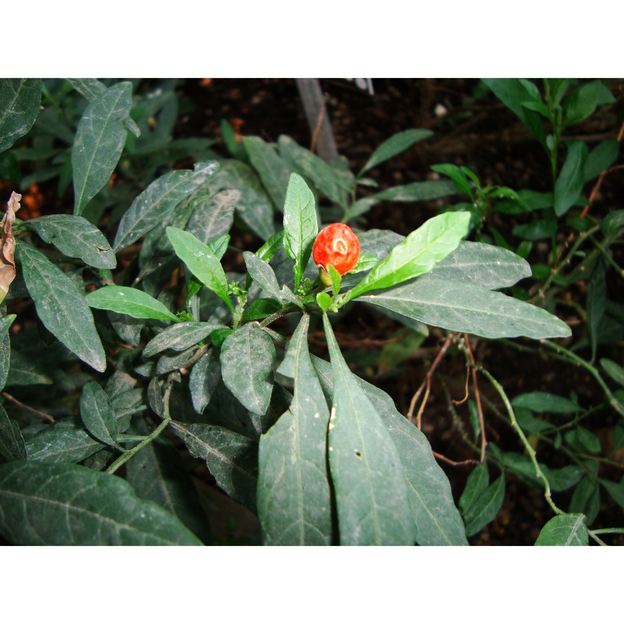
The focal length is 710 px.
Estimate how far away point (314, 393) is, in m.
0.174
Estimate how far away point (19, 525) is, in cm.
17.4
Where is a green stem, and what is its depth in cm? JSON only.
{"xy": [523, 438], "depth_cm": 23.6}
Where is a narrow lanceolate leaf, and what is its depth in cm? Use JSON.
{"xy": [297, 460], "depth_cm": 17.0}
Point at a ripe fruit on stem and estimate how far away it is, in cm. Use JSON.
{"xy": [336, 250], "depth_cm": 17.5}
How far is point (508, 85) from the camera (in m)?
0.286
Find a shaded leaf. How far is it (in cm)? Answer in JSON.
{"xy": [99, 142], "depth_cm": 21.4}
